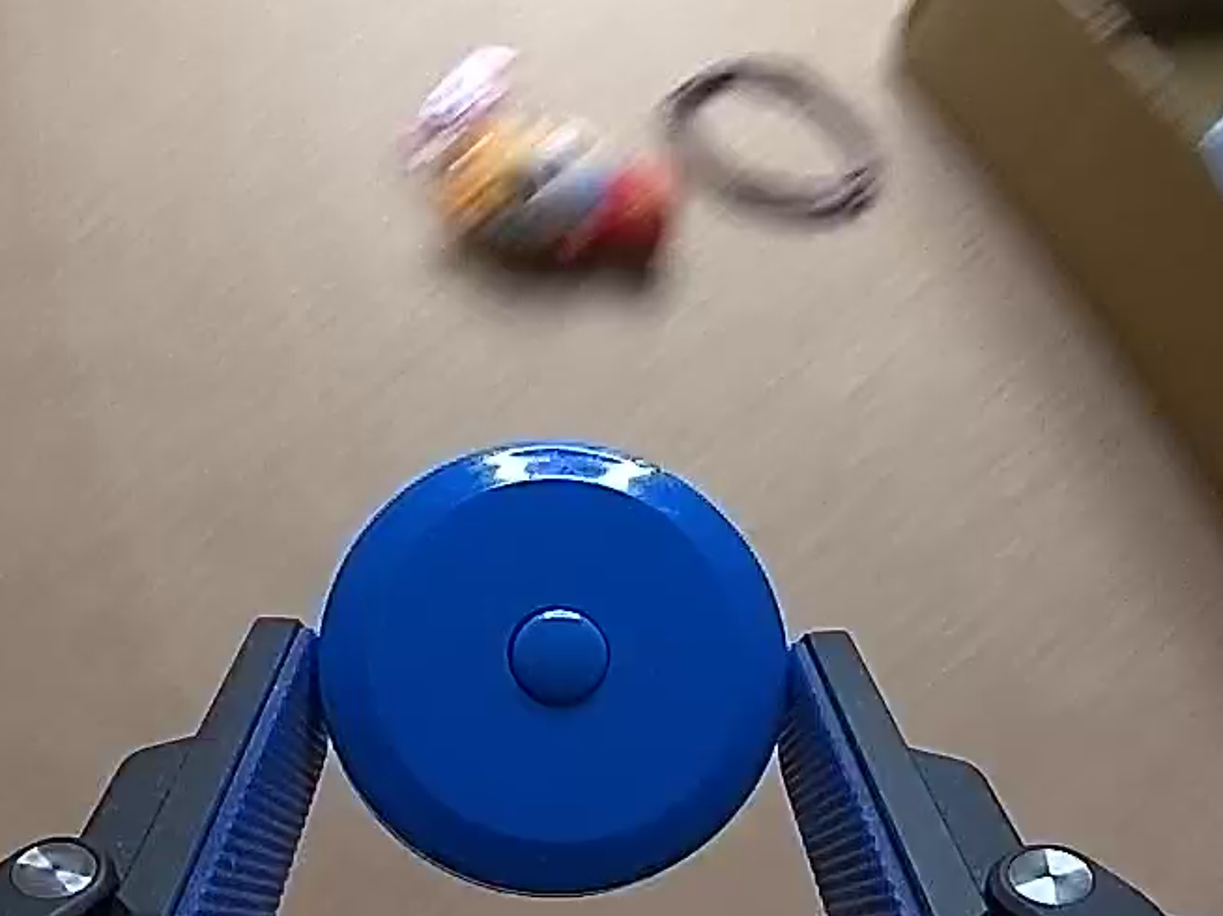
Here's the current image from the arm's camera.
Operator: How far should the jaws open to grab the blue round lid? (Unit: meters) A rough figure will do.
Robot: 0.05 m
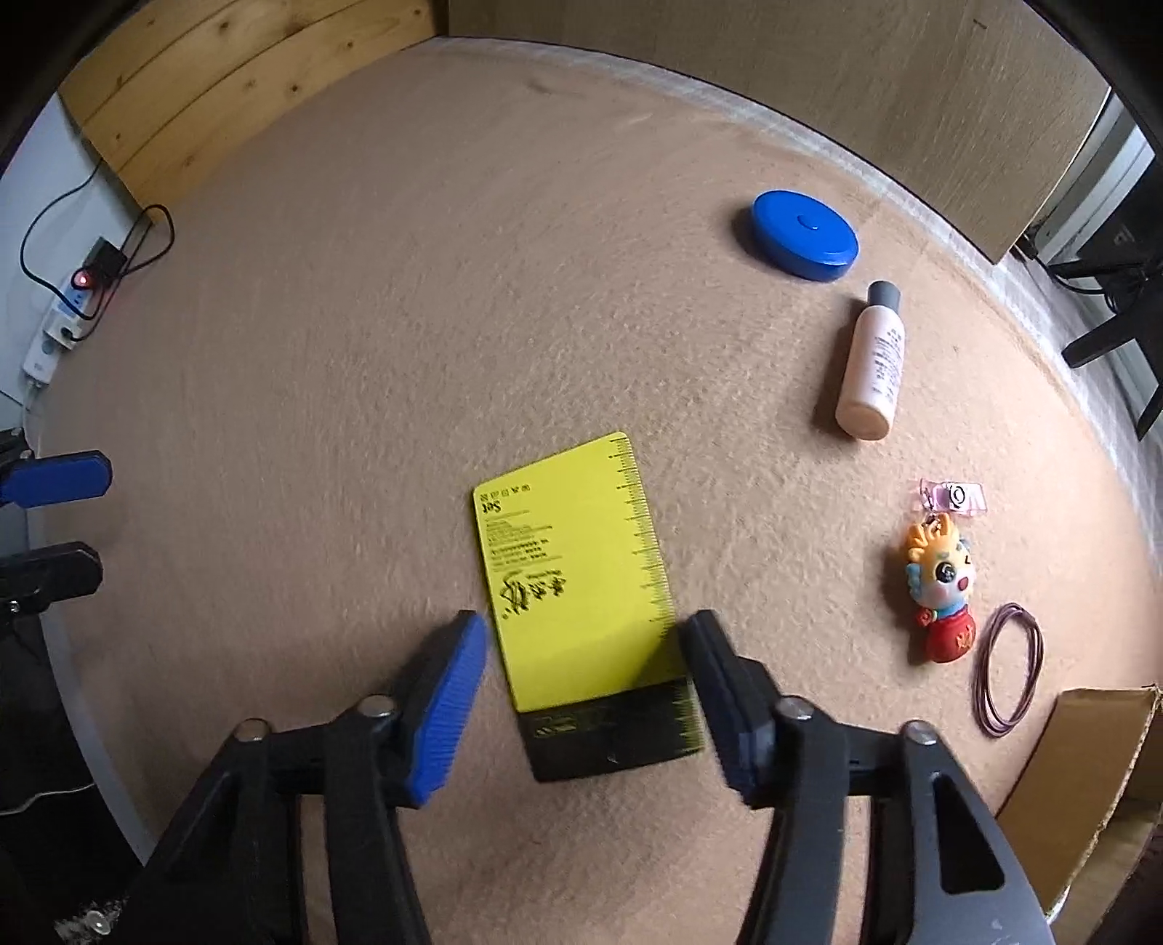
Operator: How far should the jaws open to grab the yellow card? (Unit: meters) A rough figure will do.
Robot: 0.05 m
